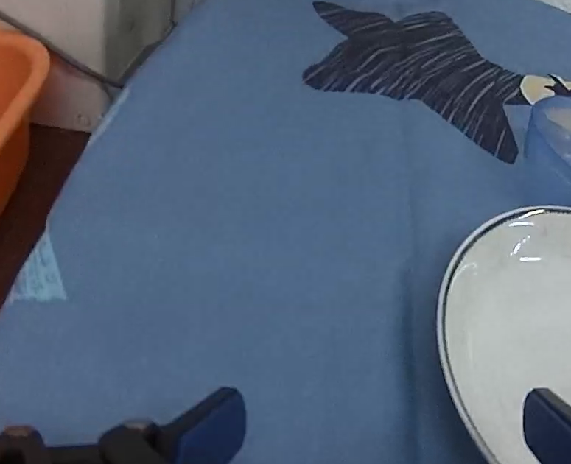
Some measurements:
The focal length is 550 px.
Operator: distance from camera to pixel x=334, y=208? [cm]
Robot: 27.1
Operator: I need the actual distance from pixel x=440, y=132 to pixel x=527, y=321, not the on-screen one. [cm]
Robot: 15.1
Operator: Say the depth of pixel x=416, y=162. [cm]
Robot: 30.7
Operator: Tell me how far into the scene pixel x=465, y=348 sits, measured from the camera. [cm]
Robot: 20.0
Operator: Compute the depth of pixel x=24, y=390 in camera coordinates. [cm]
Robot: 18.3
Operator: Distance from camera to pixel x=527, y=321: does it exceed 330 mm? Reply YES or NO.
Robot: NO
